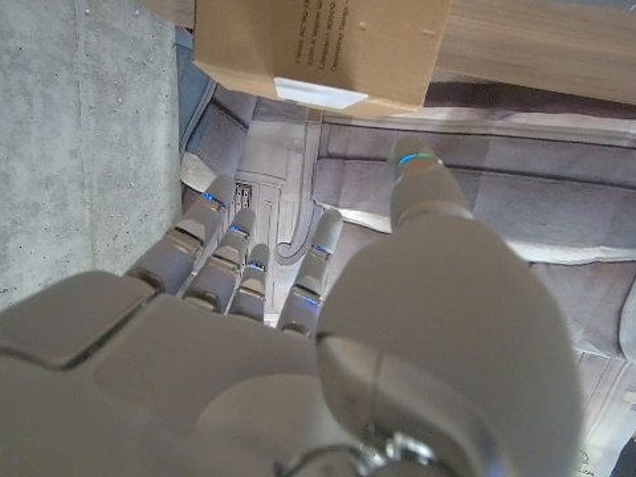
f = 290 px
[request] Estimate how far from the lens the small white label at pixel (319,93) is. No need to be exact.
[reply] The camera is 20 cm from the small white label at pixel (319,93).
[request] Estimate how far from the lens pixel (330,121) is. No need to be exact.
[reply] The camera is 51 cm from pixel (330,121).
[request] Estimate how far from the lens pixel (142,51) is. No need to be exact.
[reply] The camera is 44 cm from pixel (142,51).
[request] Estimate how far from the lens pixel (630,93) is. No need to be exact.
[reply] The camera is 40 cm from pixel (630,93).
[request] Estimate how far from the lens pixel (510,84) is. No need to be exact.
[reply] The camera is 46 cm from pixel (510,84).
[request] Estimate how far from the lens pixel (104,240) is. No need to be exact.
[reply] The camera is 45 cm from pixel (104,240).
